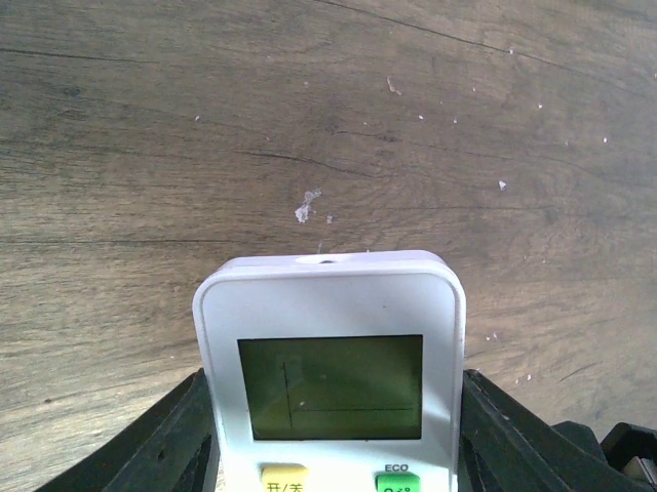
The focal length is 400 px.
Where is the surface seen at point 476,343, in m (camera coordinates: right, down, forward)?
(0.109, 0.072, 0.304)

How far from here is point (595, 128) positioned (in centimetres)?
39.0

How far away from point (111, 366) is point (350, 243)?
0.14 metres

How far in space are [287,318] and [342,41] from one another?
0.670 feet

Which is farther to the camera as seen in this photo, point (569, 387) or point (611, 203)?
point (611, 203)

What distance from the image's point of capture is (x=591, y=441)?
0.441ft

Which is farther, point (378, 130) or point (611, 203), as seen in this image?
point (611, 203)

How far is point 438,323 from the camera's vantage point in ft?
0.25

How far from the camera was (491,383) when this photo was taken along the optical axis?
0.267 feet

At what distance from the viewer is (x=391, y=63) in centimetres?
25.1

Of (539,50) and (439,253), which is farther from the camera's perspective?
(539,50)

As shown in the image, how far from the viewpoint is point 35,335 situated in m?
0.16

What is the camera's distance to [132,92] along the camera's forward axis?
17.5cm

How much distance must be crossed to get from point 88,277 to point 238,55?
12.6 cm

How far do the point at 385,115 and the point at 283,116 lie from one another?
0.07m

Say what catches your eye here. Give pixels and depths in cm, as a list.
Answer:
- remote control (331, 359): 8.1 cm

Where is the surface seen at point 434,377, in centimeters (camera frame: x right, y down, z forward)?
(2.1, 2.6, 8.1)

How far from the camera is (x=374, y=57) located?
0.800ft
